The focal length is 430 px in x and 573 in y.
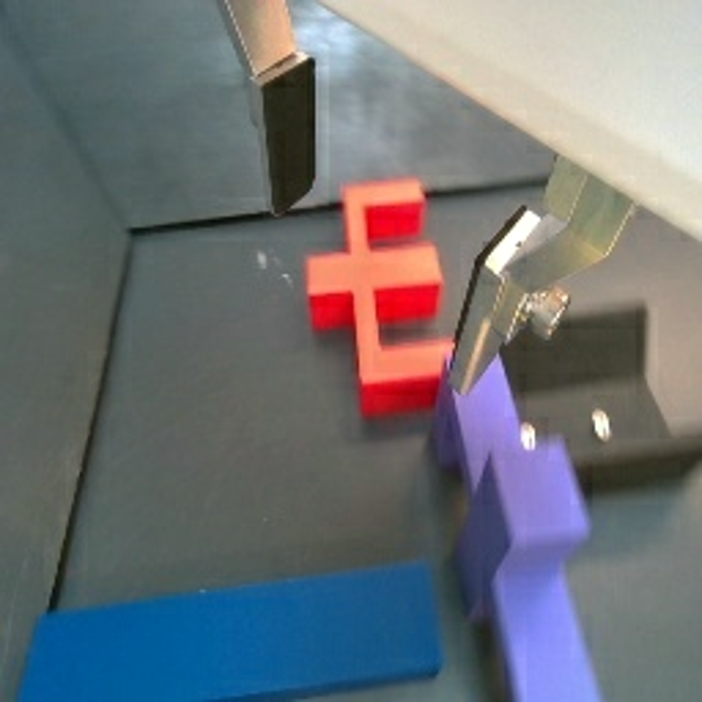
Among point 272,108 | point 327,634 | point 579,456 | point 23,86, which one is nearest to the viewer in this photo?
point 272,108

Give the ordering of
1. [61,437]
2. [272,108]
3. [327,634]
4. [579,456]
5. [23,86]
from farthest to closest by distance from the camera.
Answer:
1. [23,86]
2. [61,437]
3. [579,456]
4. [327,634]
5. [272,108]

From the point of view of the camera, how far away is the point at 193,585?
0.834ft

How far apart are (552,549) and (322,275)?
211 mm

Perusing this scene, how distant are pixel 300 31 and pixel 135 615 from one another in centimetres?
36.0

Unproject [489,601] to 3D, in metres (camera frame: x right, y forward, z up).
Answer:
(0.068, 0.197, -0.086)

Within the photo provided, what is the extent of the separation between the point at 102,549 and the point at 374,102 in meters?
0.34

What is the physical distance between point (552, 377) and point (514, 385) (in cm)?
2.7

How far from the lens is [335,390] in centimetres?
31.3

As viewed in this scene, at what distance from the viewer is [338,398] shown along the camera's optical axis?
0.31m

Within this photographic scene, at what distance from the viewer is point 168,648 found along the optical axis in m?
0.21

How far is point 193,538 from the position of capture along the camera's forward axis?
0.877ft

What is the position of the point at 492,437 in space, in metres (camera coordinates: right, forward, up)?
(0.076, 0.217, -0.032)

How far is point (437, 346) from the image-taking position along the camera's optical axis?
0.953ft

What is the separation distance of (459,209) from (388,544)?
0.25 m

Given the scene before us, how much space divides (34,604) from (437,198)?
37.9 cm

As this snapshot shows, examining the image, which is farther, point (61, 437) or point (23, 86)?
point (23, 86)

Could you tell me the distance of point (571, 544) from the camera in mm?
166

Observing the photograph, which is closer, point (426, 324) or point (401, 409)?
point (401, 409)

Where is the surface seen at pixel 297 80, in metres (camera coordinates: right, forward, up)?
(-0.014, 0.130, 0.063)

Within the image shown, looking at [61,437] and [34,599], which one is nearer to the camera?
[34,599]

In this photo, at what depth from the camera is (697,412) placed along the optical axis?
0.29m

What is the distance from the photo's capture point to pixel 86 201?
0.37m
